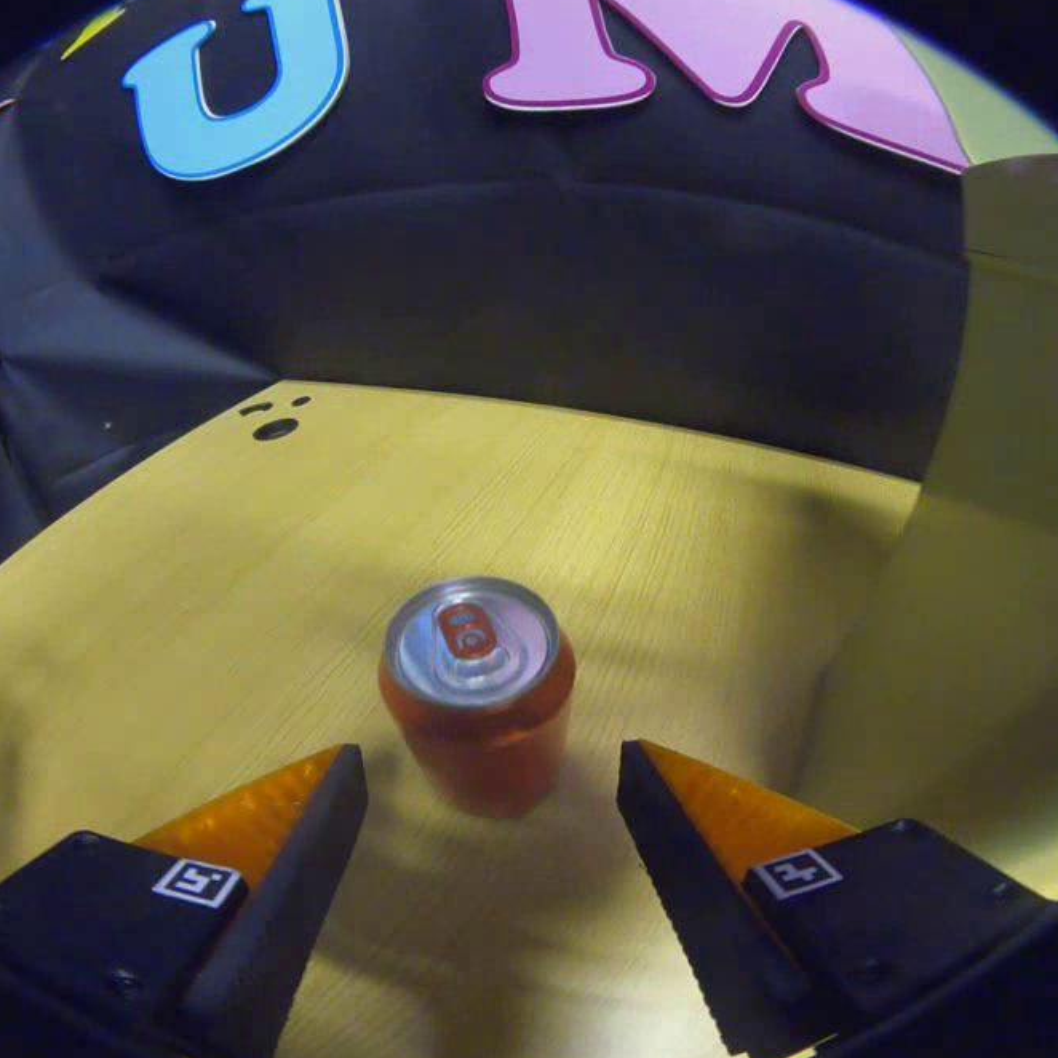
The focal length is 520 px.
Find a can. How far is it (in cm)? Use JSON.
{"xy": [478, 657], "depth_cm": 14.6}
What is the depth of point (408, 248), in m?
0.376
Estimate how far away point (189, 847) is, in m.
0.078
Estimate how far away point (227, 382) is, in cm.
64.3
